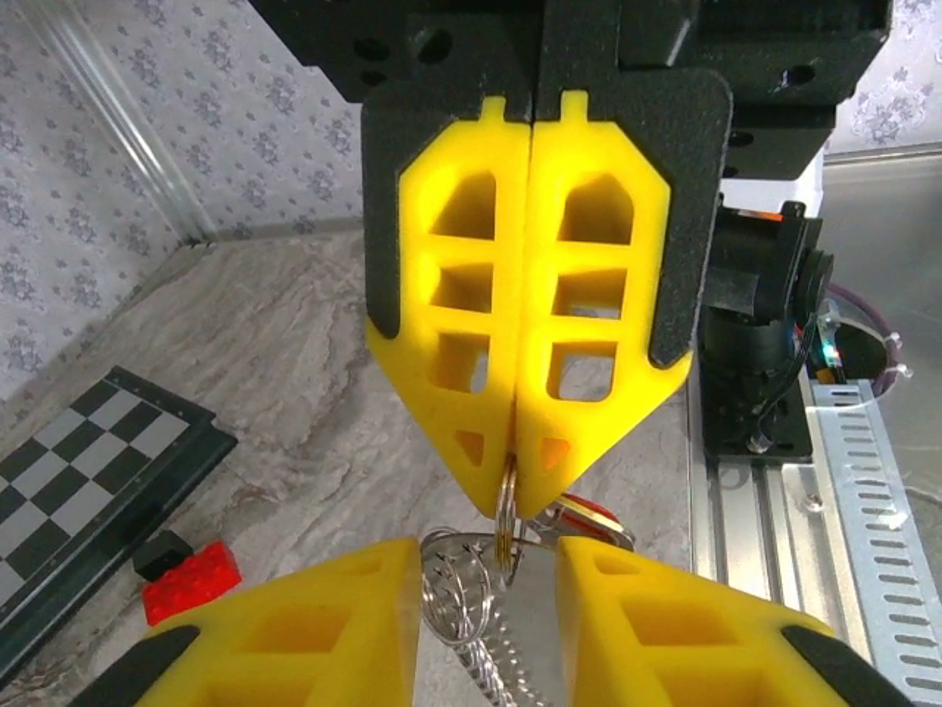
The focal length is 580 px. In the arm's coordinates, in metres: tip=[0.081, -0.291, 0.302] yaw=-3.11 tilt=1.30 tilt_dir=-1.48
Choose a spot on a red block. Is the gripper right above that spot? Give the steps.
Red block: at (208, 575)
Where the gripper would land: (498, 596)
Error right in the image ~ -0.271 m
Error up in the image ~ 0.160 m
Image right, in the arm's axes = (cos(yaw), sin(yaw)) = (cos(-3.11), sin(-3.11)) = (-1.000, -0.032)
Image up, in the arm's axes = (-sin(yaw), cos(yaw)) = (0.032, -1.000)
Move = error right * image right + error up * image up = -0.271 * (-1.000, -0.032) + 0.160 * (0.032, -1.000) = (0.276, -0.151) m
New position = tip + move = (0.081, -0.291) + (0.276, -0.151) = (0.357, -0.442) m
Length of the move = sqrt(0.276**2 + (-0.151)**2) = 0.315 m
Lined up (within 0.02 m)? 0.315 >= 0.02, so no
